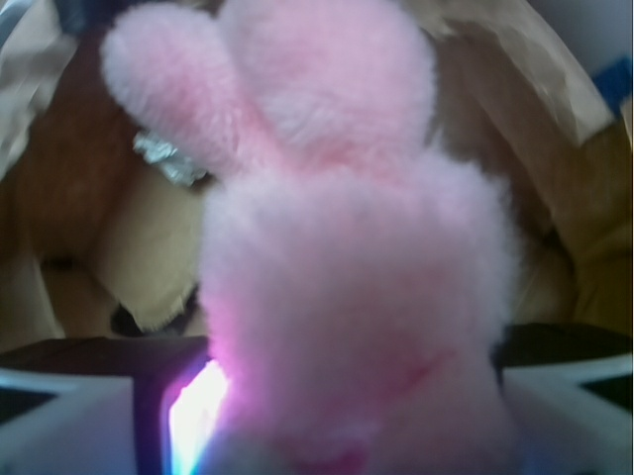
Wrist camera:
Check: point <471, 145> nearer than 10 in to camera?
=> yep
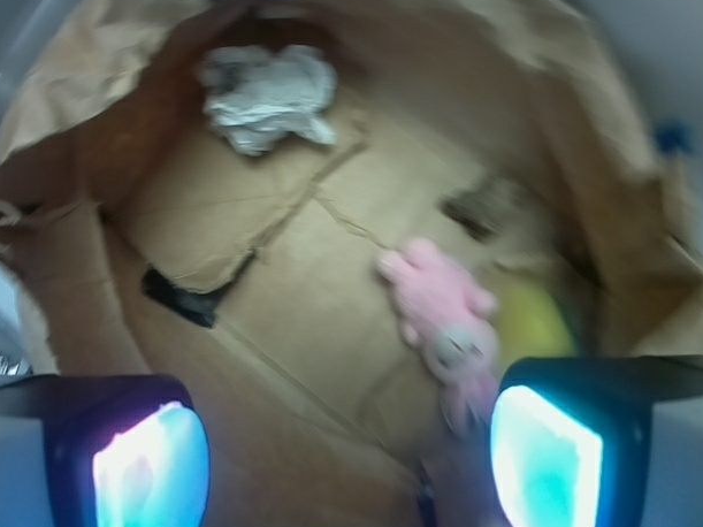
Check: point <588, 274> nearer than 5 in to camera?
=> nope
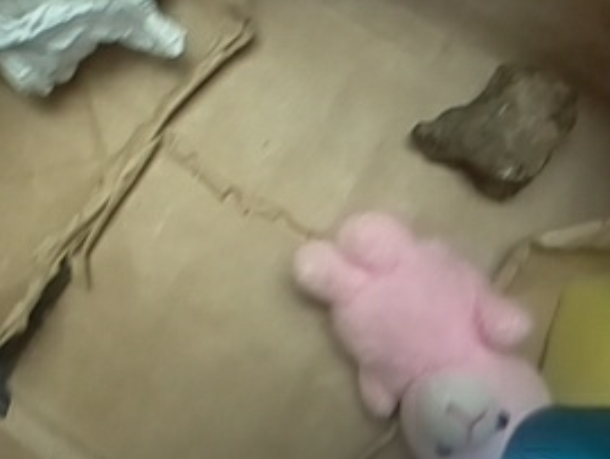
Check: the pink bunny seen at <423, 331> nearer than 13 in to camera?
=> yep
